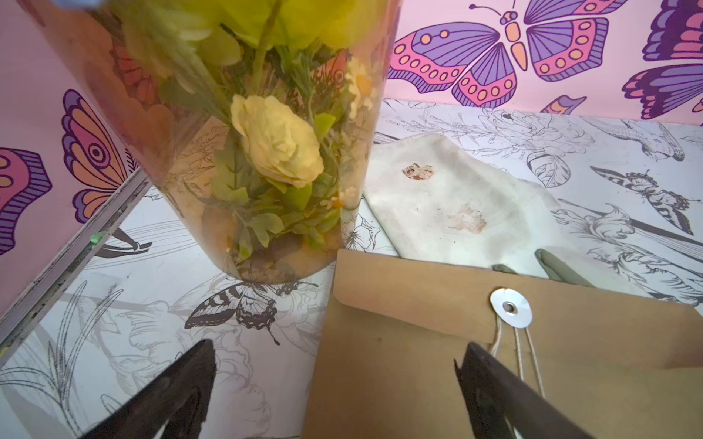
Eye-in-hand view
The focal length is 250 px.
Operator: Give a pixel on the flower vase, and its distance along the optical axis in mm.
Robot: (263,212), 130 mm
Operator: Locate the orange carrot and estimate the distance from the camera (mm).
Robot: not in the image
